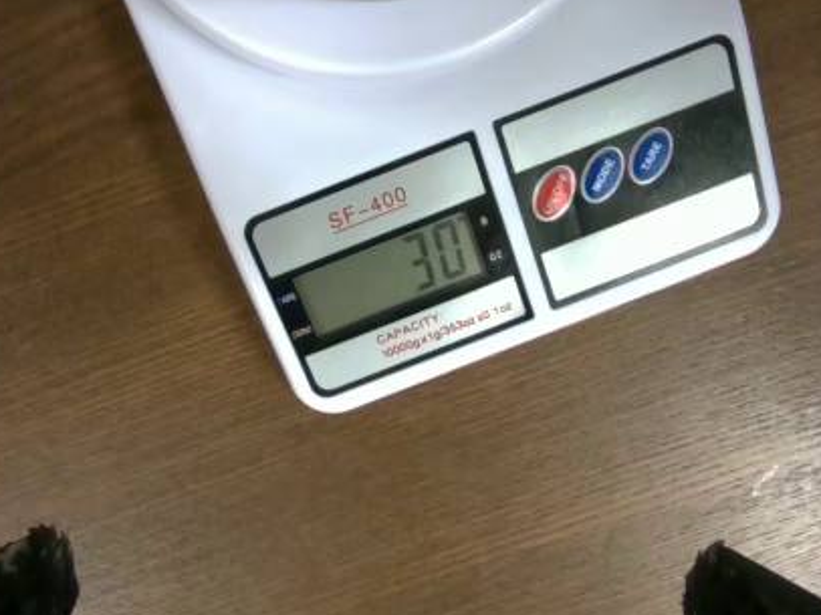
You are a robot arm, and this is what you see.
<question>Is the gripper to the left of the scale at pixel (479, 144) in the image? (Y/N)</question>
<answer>Y</answer>
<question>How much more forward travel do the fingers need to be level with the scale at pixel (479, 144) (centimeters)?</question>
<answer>11.4 cm</answer>
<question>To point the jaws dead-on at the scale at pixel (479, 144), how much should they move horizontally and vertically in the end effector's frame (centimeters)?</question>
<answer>2.4 cm to the right; 4.3 cm up</answer>
